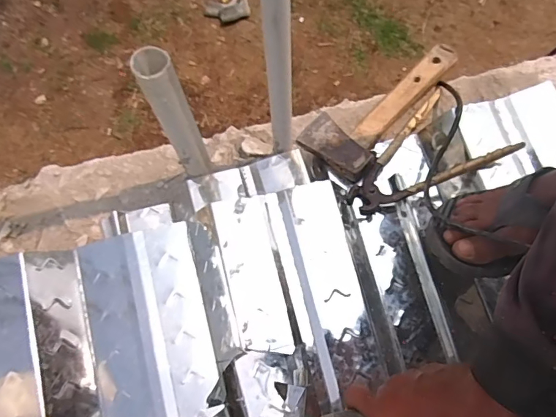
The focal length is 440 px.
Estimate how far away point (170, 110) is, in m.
0.414
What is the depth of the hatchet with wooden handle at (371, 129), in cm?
58.7
